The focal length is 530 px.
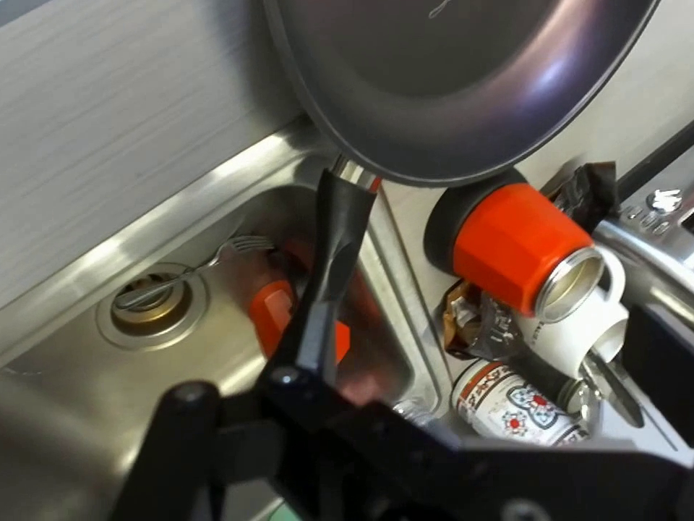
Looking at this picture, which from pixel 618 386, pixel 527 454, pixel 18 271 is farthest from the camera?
pixel 618 386

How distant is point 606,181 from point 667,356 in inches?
16.52

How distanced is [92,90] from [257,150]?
0.309 ft

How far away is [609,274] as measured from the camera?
52.4 cm

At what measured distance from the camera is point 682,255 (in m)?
0.525

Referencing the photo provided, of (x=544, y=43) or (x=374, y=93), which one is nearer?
(x=374, y=93)

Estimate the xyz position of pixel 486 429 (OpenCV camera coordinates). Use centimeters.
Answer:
(16.9, 20.4, 63.2)

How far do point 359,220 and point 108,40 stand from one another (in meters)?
0.156

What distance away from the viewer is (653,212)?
0.554 metres

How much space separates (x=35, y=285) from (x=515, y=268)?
12.54 inches

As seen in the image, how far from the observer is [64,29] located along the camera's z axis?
0.243 m

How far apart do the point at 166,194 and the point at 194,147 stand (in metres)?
0.032

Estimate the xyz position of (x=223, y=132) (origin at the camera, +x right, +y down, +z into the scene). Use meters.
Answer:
(-0.070, -0.073, 0.309)

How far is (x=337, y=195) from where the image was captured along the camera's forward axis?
12.32 inches

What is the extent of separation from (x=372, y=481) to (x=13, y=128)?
0.815ft

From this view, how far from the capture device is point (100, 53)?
0.255m

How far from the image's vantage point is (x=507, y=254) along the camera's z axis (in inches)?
16.13

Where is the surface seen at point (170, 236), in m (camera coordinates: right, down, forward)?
(-0.106, -0.014, 0.325)

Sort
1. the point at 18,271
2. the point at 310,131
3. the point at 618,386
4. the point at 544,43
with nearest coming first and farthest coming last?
1. the point at 18,271
2. the point at 310,131
3. the point at 544,43
4. the point at 618,386

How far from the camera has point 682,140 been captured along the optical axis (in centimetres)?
60.0

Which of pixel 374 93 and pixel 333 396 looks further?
pixel 374 93

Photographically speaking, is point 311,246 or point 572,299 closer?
point 572,299

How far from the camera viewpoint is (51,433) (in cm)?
59.2
